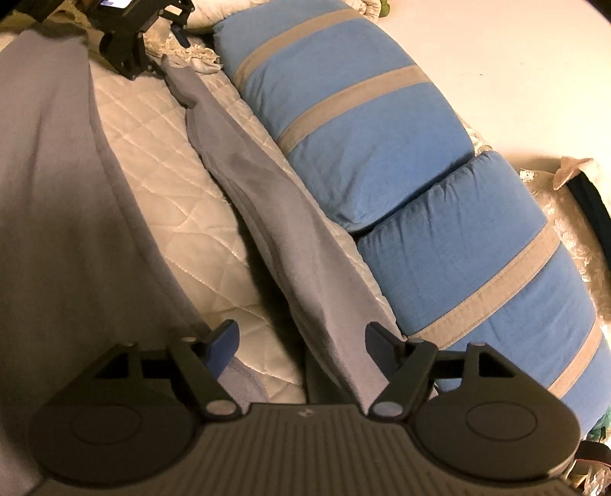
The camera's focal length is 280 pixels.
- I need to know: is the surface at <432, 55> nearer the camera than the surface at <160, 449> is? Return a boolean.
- False
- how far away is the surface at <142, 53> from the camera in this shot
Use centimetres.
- Around 22.9 cm.
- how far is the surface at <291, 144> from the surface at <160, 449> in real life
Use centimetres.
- Around 48.7 cm.
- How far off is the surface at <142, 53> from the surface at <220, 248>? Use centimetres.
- Around 26.9 cm.
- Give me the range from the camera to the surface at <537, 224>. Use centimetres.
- Around 34.8 cm.
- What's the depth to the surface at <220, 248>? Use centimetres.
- Around 21.1 cm.
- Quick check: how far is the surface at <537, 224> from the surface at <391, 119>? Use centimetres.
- Around 30.4 cm.
